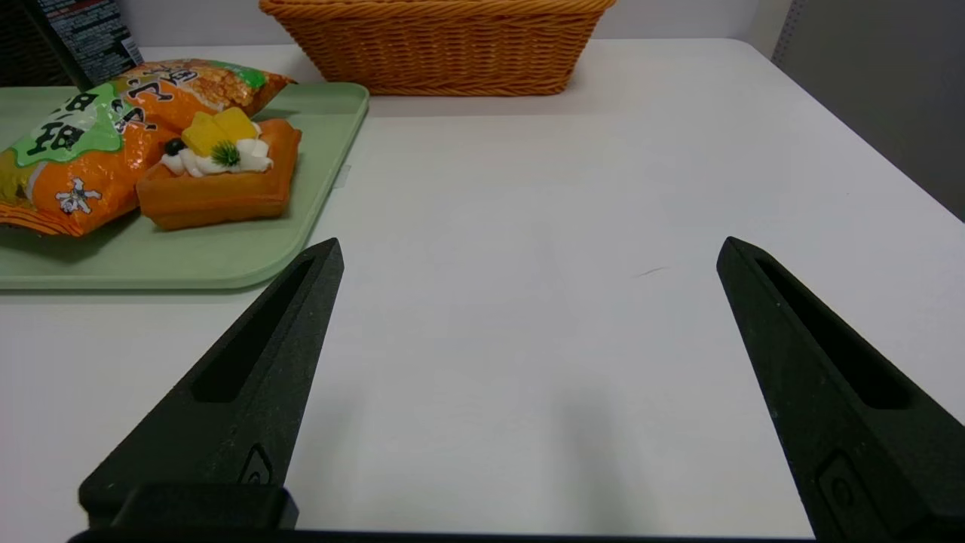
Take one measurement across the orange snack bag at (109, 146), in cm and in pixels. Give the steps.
Physical span ≈ 17.3 cm
Opposite edges: (11, 224), (218, 62)
Span in pixels = √((218 − 11)² + (224 − 62)²) = 263 px
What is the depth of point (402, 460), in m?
0.192
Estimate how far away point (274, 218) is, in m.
0.312
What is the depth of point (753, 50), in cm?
53.3
